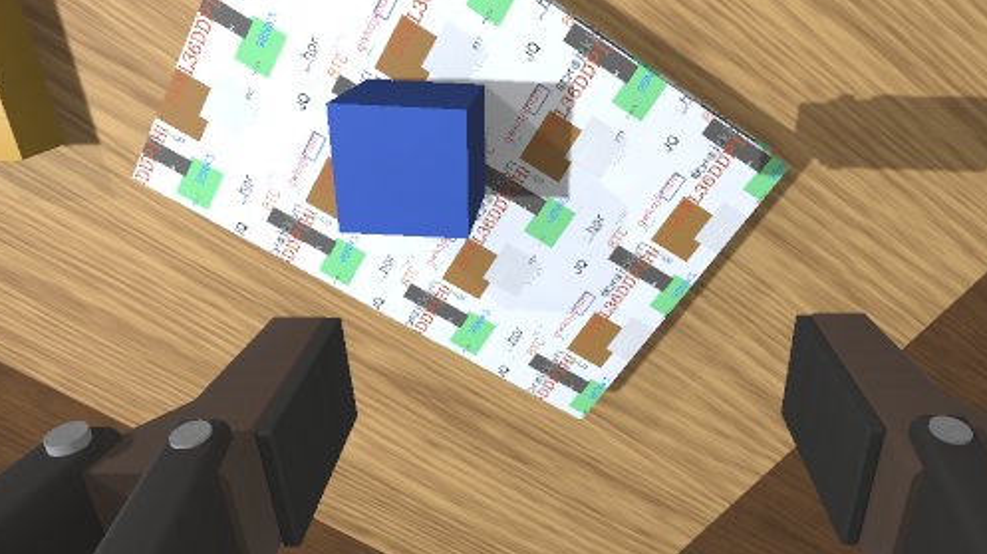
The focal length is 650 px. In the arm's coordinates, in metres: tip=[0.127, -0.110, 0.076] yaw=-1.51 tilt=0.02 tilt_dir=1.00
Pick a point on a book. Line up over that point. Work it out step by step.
Book: pixel (559, 130)
Spot straight below the gripper: (573, 140)
Error right in the picture ≈ -0.006 m
Error up in the picture ≈ 0.004 m
Picture right, in the arm's axes = (cos(yaw), sin(yaw)) = (cos(-1.51), sin(-1.51)) = (0.061, -0.998)
Picture up, in the arm's axes = (-sin(yaw), cos(yaw)) = (0.998, 0.061)
Move = error right · picture right + error up · picture up = -0.006 · (0.061, -0.998) + 0.004 · (0.998, 0.061) = (0.004, 0.006) m
Target = tip + move = (0.127, -0.110) + (0.004, 0.006) = (0.131, -0.104) m
Distance to move = √(0.004² + 0.006²) = 0.007 m
Lined up to begin with (within 0.02 m)? 0.007 < 0.02, so yes
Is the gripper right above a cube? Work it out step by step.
Cube: pixel (408, 157)
Spot straight below the gripper: (573, 140)
Error right in the picture ≈ -0.053 m
Error up in the picture ≈ 0.006 m, ignoring height (the point only appears below the landing spot because of the viewpoint)
Picture right, in the arm's axes = (cos(yaw), sin(yaw)) = (cos(-1.51), sin(-1.51)) = (0.061, -0.998)
Picture up, in the arm's axes = (-sin(yaw), cos(yaw)) = (0.998, 0.061)
Move = error right · picture right + error up · picture up = -0.053 · (0.061, -0.998) + 0.006 · (0.998, 0.061) = (0.003, 0.053) m
Target = tip + move = (0.127, -0.110) + (0.003, 0.053) = (0.130, -0.057) m
Distance to move = √(0.003² + 0.053²) = 0.053 m
Lined up (within 0.02 m)? 0.053 ≥ 0.02, so no
